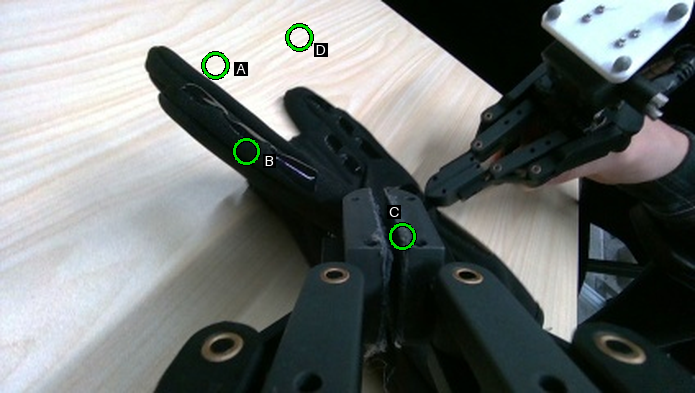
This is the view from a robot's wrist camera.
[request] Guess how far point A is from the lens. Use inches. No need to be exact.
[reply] 10 inches
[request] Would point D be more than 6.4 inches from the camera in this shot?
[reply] yes
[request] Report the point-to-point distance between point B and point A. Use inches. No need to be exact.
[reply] 6 inches
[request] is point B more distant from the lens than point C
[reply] yes
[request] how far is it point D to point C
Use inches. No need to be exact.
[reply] 11 inches
